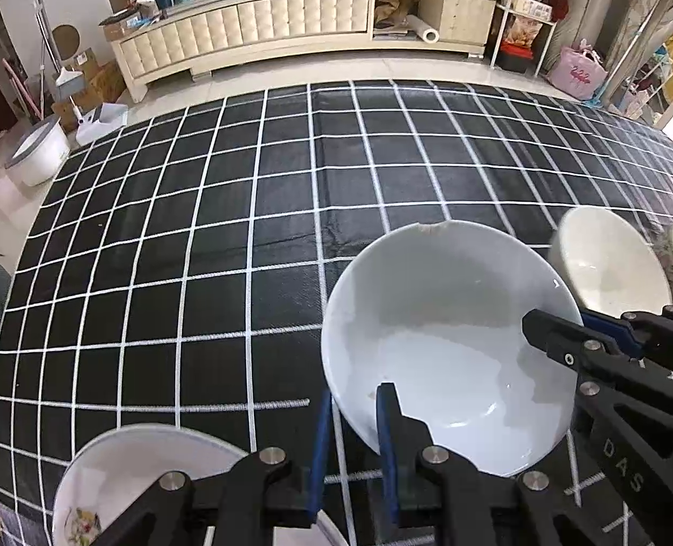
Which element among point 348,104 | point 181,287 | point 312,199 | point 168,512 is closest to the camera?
point 168,512

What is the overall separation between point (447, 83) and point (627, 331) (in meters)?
0.374

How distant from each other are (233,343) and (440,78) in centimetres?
141.9

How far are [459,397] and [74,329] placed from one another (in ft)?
0.923

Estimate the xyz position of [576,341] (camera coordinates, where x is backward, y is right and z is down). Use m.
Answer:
(-0.109, 0.100, 0.026)

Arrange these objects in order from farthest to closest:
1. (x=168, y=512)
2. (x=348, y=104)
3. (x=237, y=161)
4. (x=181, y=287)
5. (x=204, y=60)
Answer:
1. (x=204, y=60)
2. (x=348, y=104)
3. (x=237, y=161)
4. (x=181, y=287)
5. (x=168, y=512)

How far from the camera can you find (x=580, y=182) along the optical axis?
0.894 ft

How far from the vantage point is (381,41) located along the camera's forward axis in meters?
1.220

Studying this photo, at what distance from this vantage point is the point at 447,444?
122 millimetres

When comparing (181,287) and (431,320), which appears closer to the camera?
(431,320)

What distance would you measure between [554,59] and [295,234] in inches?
73.31

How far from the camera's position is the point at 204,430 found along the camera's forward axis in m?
0.169

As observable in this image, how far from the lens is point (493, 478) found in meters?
0.063

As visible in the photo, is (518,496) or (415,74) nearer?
(518,496)

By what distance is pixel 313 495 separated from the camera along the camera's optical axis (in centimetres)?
6.4

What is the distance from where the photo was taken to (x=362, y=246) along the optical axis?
0.231 m

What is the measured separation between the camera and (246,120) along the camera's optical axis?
0.318m

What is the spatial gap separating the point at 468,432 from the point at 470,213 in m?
0.176

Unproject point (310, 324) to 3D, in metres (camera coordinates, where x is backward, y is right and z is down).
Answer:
(-0.202, -0.016, 0.032)

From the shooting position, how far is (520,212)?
9.73 inches

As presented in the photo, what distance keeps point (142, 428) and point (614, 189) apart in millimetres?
474

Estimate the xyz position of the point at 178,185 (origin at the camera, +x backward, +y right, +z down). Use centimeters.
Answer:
(-27.2, -14.5, -8.3)

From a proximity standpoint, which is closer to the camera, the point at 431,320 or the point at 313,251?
the point at 431,320
